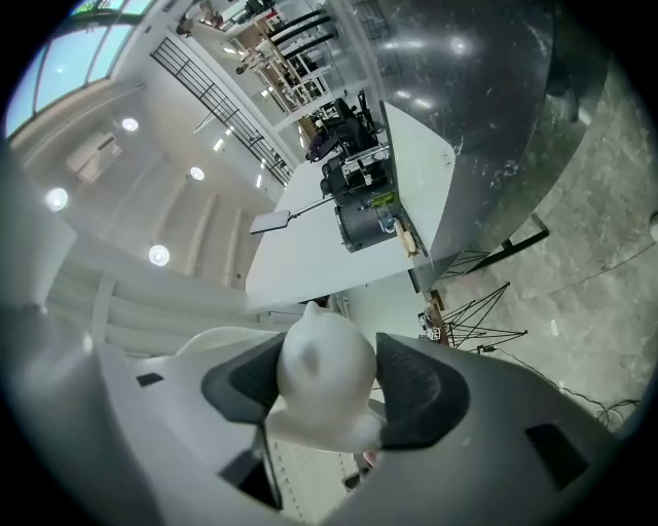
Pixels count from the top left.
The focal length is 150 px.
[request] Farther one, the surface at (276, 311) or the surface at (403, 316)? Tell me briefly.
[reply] That's the surface at (403, 316).
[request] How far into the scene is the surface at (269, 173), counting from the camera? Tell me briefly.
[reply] It's roughly 5.73 m from the lens.
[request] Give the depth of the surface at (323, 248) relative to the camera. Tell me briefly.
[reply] Somewhere near 2.08 m.
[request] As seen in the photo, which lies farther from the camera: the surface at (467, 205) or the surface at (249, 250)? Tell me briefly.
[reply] the surface at (249, 250)
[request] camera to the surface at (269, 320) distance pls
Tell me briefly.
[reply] Approximately 2.19 m.
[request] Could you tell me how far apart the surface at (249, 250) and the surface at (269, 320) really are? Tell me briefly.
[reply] Straight line: 4.65 m.
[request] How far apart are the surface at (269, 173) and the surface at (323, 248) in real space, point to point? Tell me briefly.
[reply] Estimated: 5.58 m.
